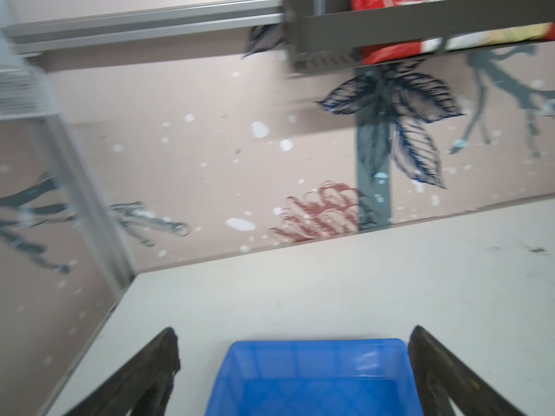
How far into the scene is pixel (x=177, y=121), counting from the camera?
0.457 m.

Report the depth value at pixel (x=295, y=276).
0.445 m.

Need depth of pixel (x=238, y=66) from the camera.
0.430 m.

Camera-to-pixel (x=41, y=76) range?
0.409 m.

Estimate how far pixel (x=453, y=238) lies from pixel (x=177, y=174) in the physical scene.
0.584 m.

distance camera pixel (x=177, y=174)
0.495 m.

